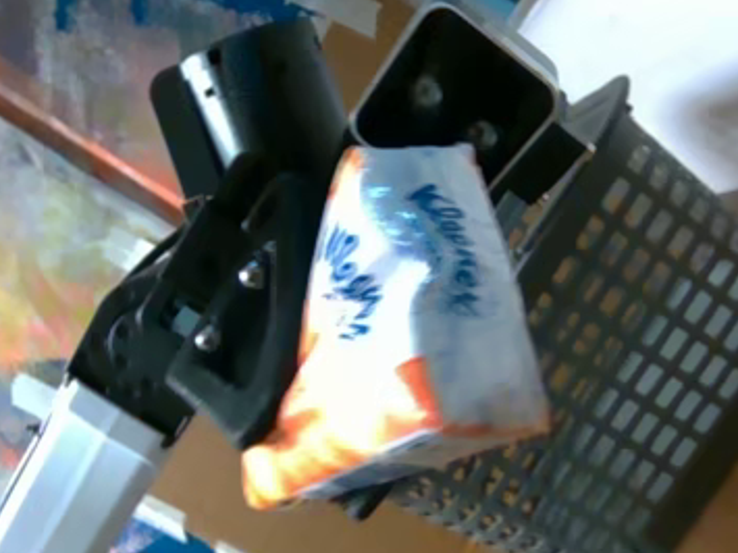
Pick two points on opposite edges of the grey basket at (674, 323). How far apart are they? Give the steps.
True size ≈ 35.0 cm
Edges: (510, 552), (718, 199)
Size in the image = √((718 - 510)² + (552 - 199)²) = 410 px
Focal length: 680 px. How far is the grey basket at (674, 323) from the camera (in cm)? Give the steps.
Distance from the camera = focal length · true size / size in the image = 680 · 35.0 / 410 = 58.0 cm
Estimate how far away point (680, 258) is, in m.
0.553
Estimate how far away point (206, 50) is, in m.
0.240
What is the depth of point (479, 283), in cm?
10.5
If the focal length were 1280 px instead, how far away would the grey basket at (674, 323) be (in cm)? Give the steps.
Distance from the camera = focal length · true size / size in the image = 1280 · 35.0 / 410 = 109.3 cm
